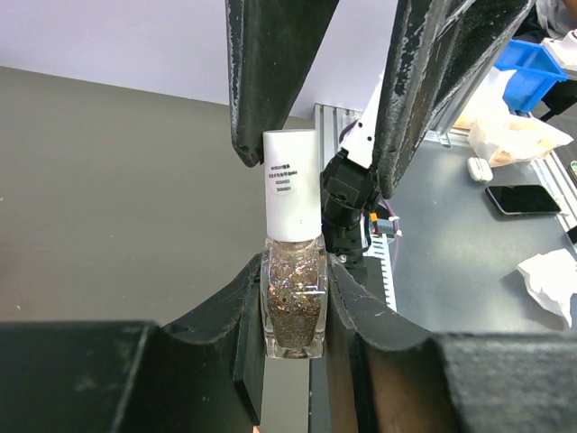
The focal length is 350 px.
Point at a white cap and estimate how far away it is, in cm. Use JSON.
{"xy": [291, 151], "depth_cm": 9.4}
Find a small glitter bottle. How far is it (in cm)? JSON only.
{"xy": [293, 268], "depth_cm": 10.3}
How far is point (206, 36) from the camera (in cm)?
66.2
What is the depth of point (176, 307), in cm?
47.3
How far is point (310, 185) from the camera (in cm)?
9.8
